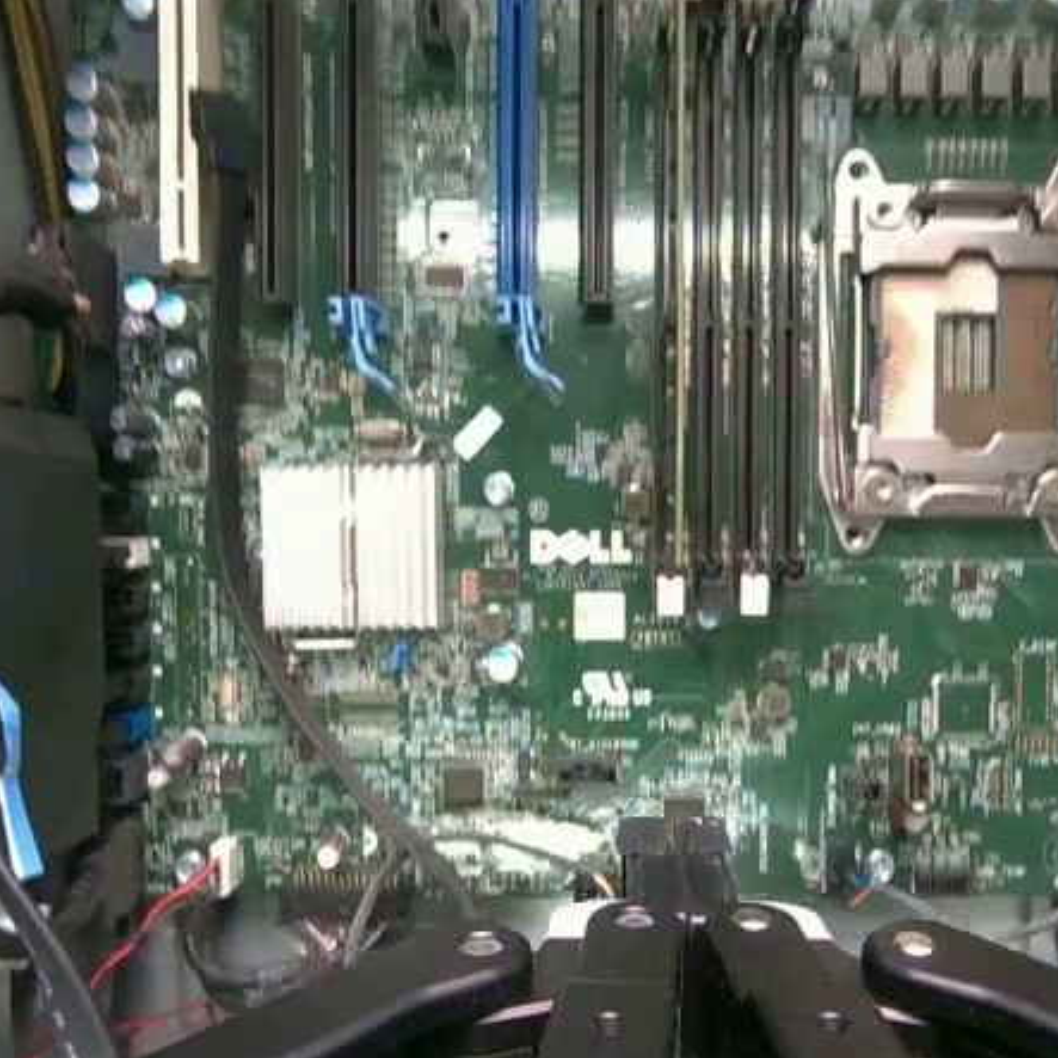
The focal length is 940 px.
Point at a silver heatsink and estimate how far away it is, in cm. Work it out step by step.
Location: (352, 536)
Edge pixels: (261, 548), (440, 548)
Apparent span = 440 - 261 = 179 px
Actual span ≈ 4.5 cm
Depth = focal length × actual span / apparent span = 940 × 4.5 / 179 = 23.6 cm
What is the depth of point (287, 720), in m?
0.25
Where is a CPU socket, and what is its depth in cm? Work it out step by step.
Location: (963, 345)
Edge pixels: (967, 182), (967, 517)
Apparent span = 517 - 182 = 335 px
Actual span ≈ 8.5 cm
Depth = focal length × actual span / apparent span = 940 × 8.5 / 335 = 23.9 cm
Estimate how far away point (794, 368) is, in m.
0.24
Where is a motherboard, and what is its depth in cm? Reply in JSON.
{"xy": [755, 392], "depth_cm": 24.2}
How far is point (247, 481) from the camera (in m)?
0.24
